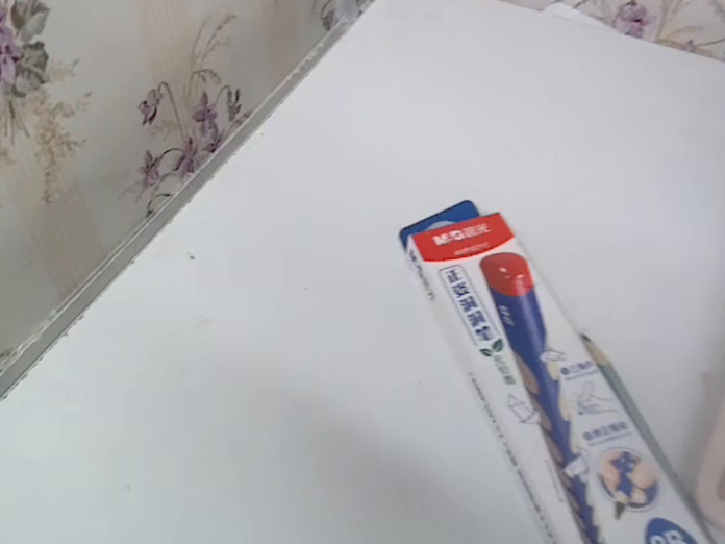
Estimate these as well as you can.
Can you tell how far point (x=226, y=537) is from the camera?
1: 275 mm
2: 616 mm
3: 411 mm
1
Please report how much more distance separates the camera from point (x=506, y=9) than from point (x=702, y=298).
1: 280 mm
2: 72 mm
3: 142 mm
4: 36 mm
3
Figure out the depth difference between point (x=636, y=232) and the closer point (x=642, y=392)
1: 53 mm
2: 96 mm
1
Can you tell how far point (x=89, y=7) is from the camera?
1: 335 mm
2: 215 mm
1
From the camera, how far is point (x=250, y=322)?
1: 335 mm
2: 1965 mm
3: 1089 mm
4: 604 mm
1
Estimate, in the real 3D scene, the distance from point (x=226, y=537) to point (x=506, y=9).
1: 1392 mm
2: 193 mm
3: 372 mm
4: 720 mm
3
